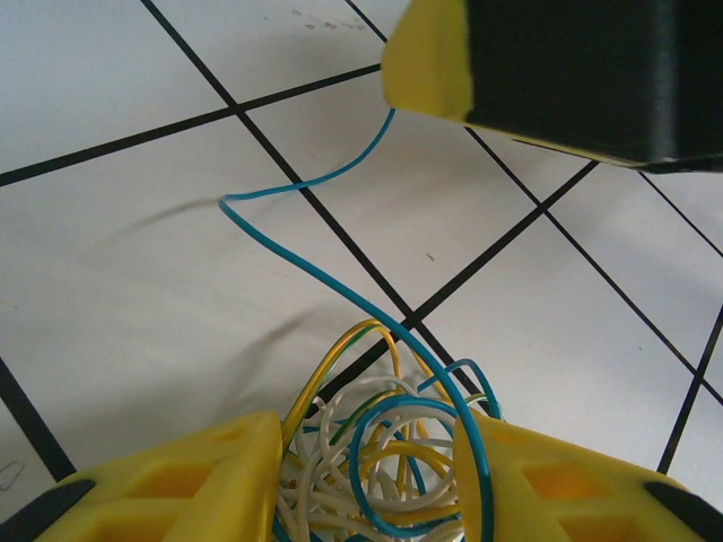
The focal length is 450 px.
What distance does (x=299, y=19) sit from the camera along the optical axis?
0.669ft

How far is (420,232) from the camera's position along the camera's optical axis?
171 millimetres

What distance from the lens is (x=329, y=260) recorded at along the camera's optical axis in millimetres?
149

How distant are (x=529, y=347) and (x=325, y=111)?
0.122 metres

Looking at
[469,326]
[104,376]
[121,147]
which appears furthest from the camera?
[469,326]

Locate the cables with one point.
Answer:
(390,484)

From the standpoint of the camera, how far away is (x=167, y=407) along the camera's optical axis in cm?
11.0

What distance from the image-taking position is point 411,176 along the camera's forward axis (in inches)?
7.21

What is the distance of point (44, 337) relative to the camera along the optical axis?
4.19 inches

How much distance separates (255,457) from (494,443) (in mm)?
41

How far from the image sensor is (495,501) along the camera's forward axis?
0.068 meters

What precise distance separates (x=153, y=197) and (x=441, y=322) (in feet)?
0.332

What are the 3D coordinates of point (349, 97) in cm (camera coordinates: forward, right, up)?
(19.1, -0.4, 7.6)

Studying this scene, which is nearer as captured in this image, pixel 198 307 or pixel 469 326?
pixel 198 307

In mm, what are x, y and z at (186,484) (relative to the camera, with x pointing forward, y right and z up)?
(73, -28, -35)

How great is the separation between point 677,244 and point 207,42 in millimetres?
254

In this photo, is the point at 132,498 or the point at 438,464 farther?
the point at 438,464

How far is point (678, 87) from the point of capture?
0.063 meters
